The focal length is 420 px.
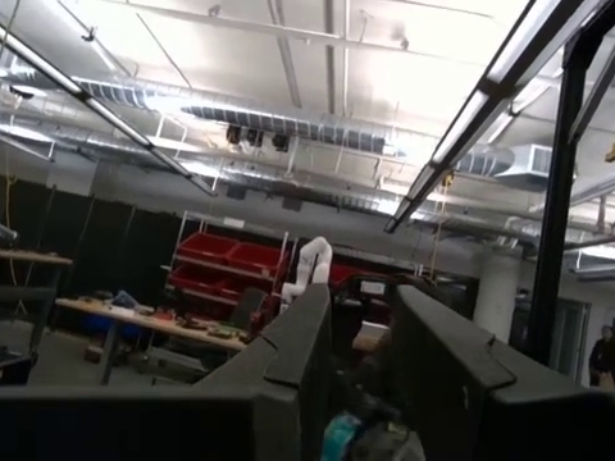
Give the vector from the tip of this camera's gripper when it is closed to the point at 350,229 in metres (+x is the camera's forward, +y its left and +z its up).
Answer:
(4.873, -0.506, 0.027)

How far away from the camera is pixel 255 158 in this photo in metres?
4.754

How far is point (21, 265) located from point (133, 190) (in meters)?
1.778

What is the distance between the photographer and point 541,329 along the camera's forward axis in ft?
2.419

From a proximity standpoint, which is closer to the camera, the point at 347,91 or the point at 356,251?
the point at 347,91

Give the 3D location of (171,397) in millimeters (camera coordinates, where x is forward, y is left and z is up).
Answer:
(36, 12, -14)

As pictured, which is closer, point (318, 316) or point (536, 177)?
point (318, 316)

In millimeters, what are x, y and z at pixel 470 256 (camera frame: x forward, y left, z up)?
(4883, -1964, -316)

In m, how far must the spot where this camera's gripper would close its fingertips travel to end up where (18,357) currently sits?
2.792

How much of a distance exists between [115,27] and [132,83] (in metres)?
0.508

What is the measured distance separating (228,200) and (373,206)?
1752 mm

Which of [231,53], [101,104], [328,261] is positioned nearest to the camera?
[328,261]

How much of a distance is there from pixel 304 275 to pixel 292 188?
2231 mm

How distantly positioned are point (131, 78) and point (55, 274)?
6.309 ft

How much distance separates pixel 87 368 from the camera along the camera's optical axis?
3964mm

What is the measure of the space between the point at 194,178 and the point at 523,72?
410.6 centimetres

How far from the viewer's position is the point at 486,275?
4807mm

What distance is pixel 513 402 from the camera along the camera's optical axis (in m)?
0.052

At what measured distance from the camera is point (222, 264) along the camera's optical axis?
4.036m

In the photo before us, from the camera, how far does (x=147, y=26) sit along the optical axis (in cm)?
338.1

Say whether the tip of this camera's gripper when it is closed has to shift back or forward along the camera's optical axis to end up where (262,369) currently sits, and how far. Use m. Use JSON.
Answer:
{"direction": "back", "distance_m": 0.045}

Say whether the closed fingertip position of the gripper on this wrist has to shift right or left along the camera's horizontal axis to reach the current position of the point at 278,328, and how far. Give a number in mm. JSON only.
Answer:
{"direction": "left", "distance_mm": 21}

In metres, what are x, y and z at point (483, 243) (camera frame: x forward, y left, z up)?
(4.940, -2.146, -0.164)

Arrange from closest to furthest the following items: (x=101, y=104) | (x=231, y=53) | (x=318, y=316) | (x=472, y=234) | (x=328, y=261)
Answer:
(x=318, y=316) < (x=328, y=261) < (x=231, y=53) < (x=101, y=104) < (x=472, y=234)

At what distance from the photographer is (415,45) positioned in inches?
112.45

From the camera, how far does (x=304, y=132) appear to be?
3.904 meters
